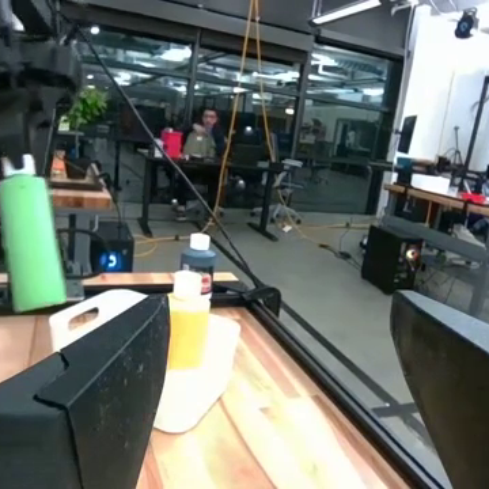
Q: How far sideways must you move the gripper to be aligned with the yellow bottle?
A: Left: 71 mm
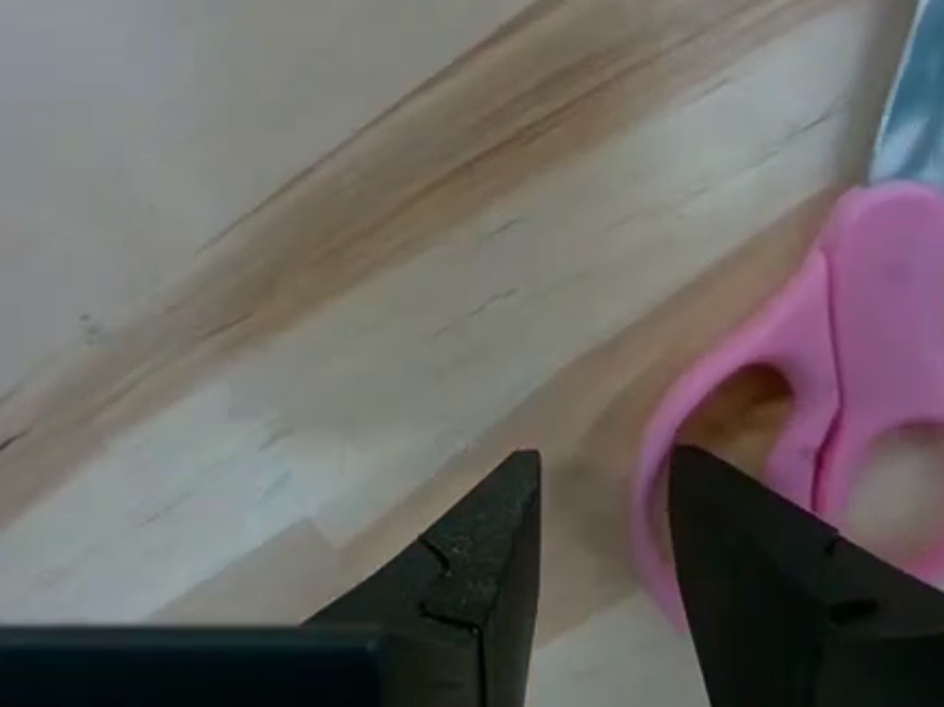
Q: How far sideways must you move the gripper to be aligned with the pink scissors at x=846, y=334?
A: Right: 34 mm
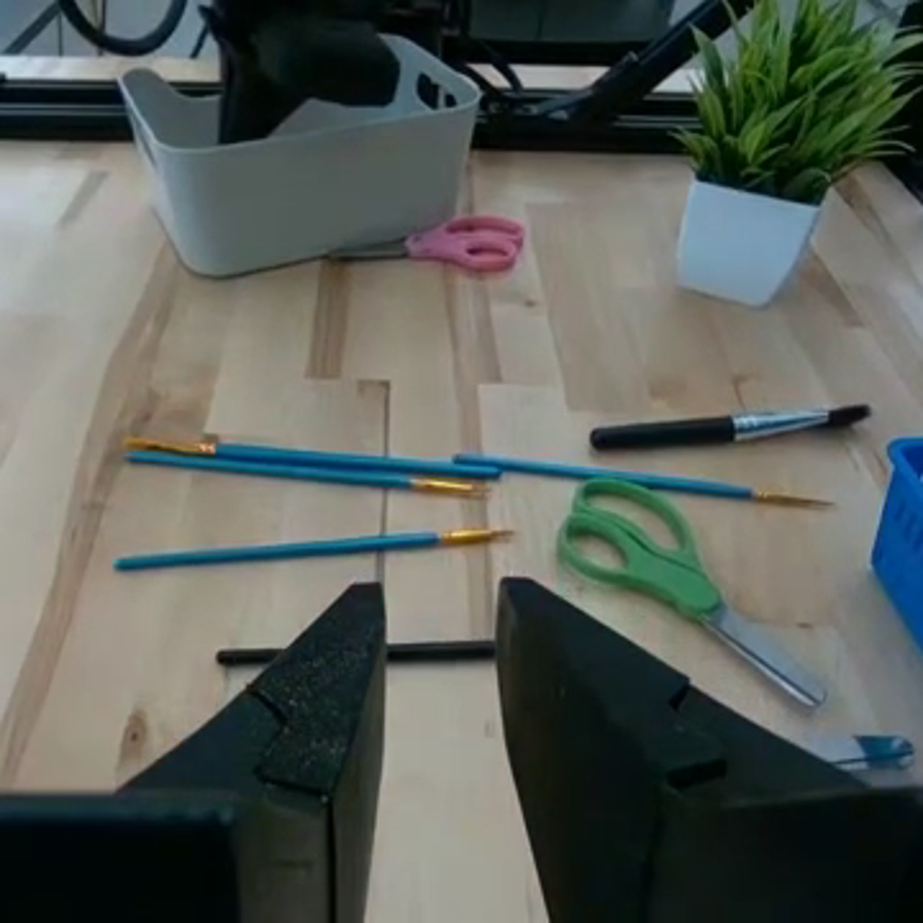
Q: How far sideways must you move the gripper to be aligned with the black pen at x=737, y=426?
A: Right: 163 mm
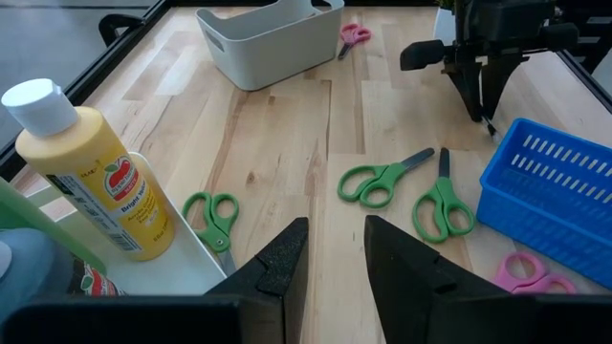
Q: How far sideways must you move the gripper to be aligned with the pink scissors at x=538, y=282?
A: Right: 180 mm
